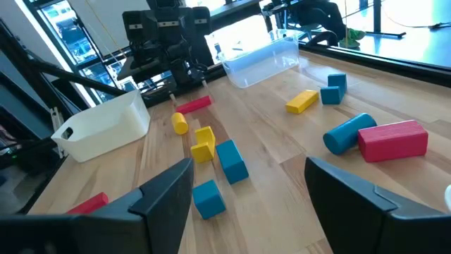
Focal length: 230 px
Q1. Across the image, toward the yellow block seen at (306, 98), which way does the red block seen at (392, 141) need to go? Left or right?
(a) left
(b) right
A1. a

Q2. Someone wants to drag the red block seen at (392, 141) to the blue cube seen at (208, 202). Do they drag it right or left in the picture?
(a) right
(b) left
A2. b

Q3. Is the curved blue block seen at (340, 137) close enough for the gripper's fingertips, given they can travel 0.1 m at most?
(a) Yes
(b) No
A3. b

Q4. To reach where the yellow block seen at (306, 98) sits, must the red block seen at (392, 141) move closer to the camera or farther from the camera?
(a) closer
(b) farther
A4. b

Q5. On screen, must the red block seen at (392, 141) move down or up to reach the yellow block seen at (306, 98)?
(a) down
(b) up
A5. b

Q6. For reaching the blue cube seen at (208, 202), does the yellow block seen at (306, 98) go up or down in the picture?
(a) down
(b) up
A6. a

